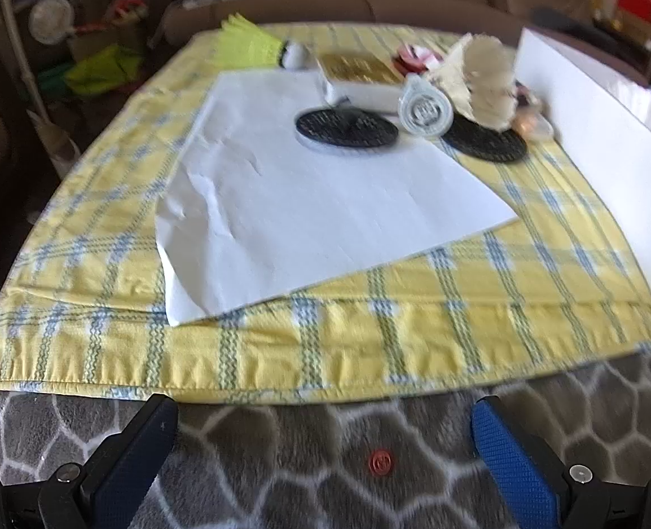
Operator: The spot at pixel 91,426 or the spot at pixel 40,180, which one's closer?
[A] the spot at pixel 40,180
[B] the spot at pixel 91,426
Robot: [B]
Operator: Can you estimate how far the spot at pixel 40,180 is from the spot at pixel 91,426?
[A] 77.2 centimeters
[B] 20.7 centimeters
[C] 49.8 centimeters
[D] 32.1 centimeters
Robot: [A]
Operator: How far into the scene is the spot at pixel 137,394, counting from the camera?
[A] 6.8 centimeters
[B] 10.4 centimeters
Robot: [B]
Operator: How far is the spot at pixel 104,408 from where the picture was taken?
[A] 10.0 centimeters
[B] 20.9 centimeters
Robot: [A]
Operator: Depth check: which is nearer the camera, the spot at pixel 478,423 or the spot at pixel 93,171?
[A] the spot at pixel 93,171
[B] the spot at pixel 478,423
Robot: [B]
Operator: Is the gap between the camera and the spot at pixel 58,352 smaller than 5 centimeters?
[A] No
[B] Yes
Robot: [A]
